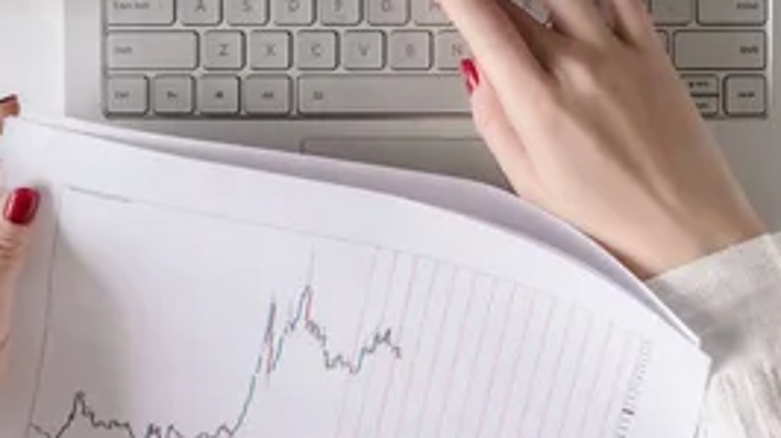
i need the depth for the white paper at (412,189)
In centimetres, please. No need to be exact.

63

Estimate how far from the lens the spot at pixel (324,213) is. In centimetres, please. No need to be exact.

63

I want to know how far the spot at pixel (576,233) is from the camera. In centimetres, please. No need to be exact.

63

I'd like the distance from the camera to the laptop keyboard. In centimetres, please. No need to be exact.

65

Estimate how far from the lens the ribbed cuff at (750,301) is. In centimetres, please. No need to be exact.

62

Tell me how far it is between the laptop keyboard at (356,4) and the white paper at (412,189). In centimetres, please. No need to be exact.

8

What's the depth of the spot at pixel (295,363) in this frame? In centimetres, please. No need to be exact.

64

